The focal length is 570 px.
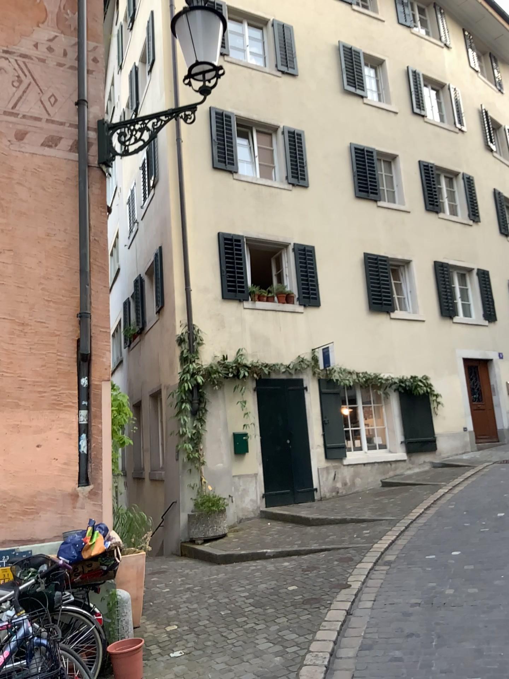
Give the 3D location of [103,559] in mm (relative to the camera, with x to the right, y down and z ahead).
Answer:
(-1052, 1534, 3936)

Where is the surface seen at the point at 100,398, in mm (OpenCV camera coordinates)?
(-1219, 474, 4484)

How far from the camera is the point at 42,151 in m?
4.78

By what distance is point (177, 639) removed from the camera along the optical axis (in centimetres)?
447

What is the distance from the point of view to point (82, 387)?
4496 millimetres

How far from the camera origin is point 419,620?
170 inches

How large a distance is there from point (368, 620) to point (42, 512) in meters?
2.61

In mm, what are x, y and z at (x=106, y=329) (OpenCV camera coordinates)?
(-1218, -71, 4641)

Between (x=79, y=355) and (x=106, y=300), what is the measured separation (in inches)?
20.1

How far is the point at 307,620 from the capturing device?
178 inches

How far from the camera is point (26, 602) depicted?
10.8 ft

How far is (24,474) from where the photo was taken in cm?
415

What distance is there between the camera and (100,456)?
14.5ft

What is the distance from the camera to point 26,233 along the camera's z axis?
4.51 m

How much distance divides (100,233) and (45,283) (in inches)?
25.8
